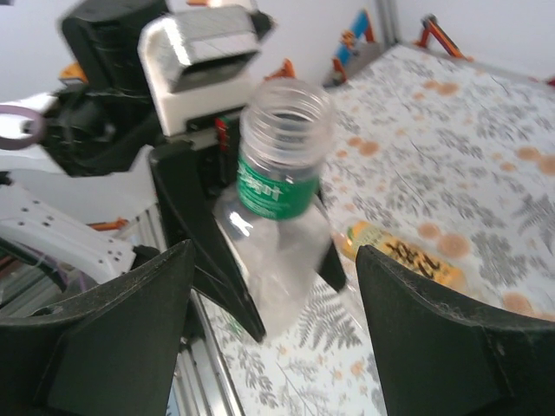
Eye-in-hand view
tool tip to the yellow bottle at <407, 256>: 34.5 centimetres.
